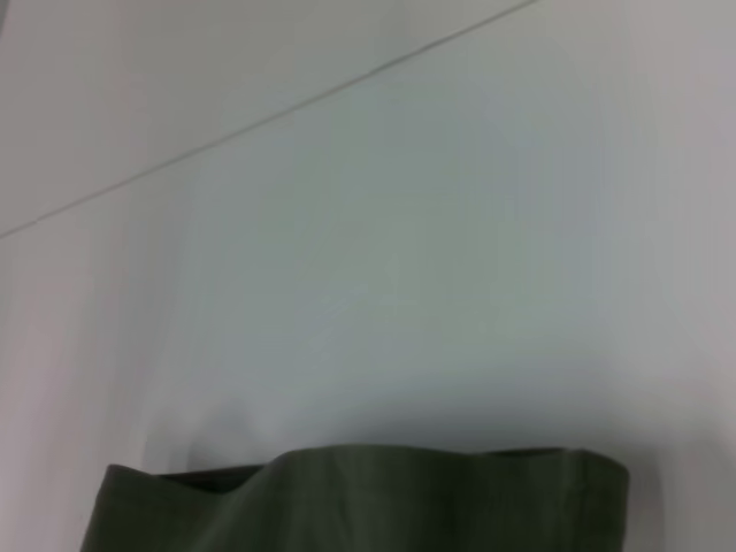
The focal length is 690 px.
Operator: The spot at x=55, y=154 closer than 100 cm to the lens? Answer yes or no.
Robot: yes
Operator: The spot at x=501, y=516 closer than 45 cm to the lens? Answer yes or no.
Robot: yes
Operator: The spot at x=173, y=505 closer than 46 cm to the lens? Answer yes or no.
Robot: yes
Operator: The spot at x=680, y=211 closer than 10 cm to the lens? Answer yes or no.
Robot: no
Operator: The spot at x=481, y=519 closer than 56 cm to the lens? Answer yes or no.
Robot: yes
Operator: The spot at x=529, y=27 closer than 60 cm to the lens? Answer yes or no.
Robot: yes
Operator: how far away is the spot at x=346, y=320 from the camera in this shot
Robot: 34.0 cm
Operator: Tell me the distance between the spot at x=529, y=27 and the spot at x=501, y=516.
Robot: 22.0 cm
